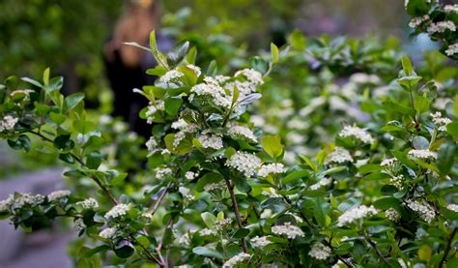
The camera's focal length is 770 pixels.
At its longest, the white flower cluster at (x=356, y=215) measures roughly 1.9 inches.
